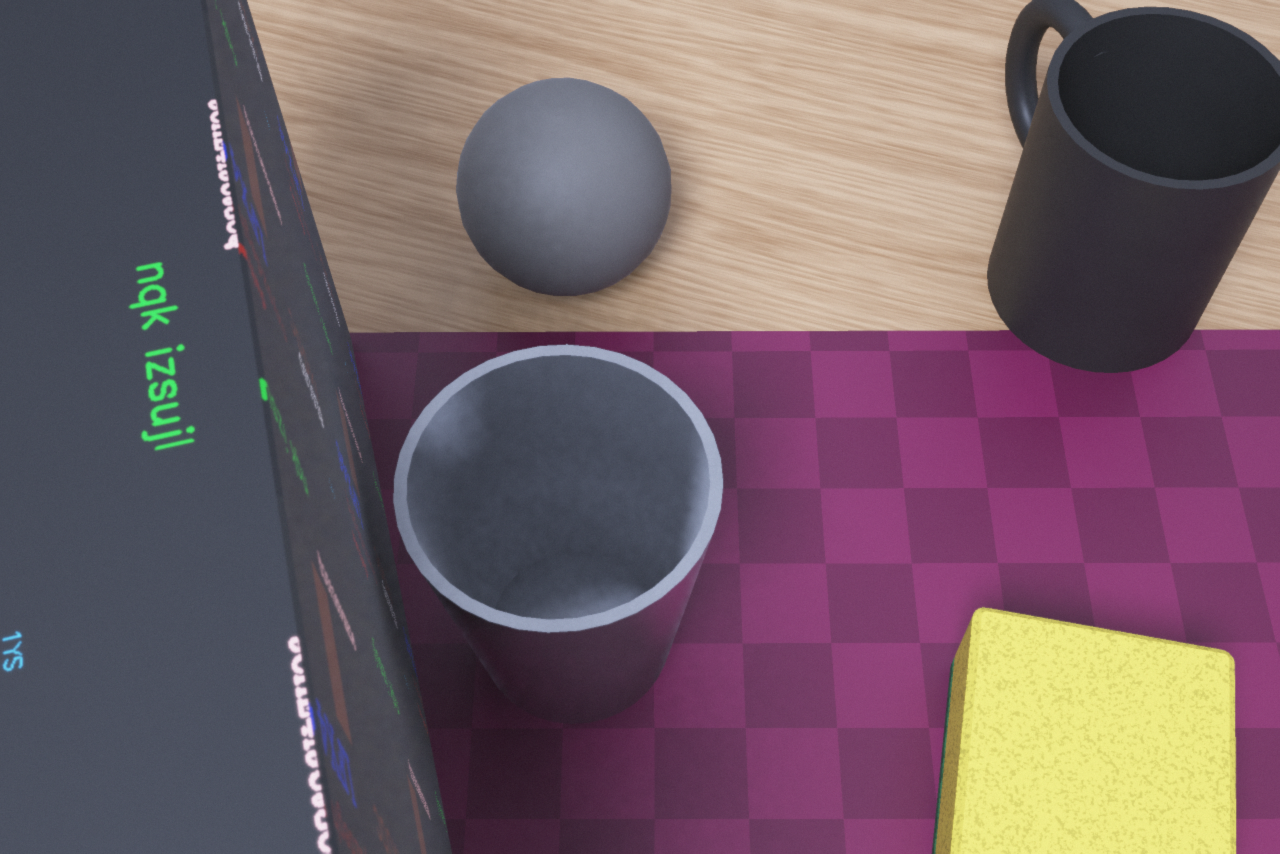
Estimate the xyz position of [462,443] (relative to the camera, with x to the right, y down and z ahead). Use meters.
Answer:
(-0.044, 0.004, 0.363)

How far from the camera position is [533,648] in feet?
1.088

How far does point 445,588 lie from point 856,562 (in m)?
0.144

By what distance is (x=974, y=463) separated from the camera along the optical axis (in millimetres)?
440

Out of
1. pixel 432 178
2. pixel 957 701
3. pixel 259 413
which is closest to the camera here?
pixel 259 413

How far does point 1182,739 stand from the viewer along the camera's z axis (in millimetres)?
356

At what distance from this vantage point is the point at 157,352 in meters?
0.209

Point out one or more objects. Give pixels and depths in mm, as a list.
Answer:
- mug (1112, 226): 402 mm

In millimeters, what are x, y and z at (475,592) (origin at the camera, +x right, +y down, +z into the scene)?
(-44, 44, 394)

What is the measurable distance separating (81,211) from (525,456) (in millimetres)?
174

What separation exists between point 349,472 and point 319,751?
153 millimetres

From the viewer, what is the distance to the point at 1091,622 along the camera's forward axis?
0.412 metres

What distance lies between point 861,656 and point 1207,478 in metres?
0.121

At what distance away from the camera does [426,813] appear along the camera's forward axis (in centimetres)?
32.3

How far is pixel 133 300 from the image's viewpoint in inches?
8.42

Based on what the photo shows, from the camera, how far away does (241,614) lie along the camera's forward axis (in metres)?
0.188

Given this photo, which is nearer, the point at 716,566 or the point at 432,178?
the point at 716,566
